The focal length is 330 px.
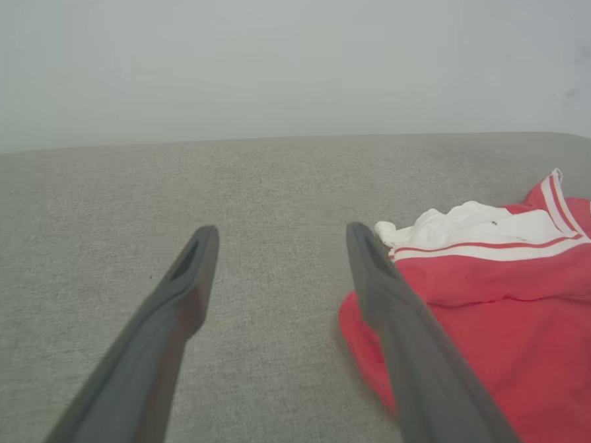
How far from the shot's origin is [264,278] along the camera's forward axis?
0.250m

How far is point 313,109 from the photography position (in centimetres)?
59.8

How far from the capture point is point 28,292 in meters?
0.228

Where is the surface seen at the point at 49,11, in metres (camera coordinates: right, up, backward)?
(-0.338, 0.289, -0.421)

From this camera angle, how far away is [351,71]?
0.566m

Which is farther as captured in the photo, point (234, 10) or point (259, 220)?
point (234, 10)

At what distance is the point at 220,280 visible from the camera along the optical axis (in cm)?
24.5

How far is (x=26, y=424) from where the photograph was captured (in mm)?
171

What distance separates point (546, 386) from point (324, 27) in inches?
21.02

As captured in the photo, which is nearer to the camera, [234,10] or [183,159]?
[183,159]

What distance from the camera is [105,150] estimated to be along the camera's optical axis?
0.405m

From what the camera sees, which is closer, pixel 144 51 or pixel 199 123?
pixel 144 51

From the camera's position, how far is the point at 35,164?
1.201 feet

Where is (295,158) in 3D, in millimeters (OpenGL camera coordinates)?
(-1, 77, -398)

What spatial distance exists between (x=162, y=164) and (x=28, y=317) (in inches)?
8.16

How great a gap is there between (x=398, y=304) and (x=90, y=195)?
1.092 ft

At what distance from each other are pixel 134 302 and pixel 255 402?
0.353 feet

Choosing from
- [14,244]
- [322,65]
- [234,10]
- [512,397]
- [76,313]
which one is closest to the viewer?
[512,397]

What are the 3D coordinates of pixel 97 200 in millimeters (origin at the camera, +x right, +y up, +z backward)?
(-190, 20, -309)

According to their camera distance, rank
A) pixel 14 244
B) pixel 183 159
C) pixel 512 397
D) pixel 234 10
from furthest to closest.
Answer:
1. pixel 234 10
2. pixel 183 159
3. pixel 14 244
4. pixel 512 397

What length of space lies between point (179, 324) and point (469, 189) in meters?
0.369

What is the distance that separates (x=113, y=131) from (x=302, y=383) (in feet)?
1.745

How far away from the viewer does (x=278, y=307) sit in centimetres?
23.2
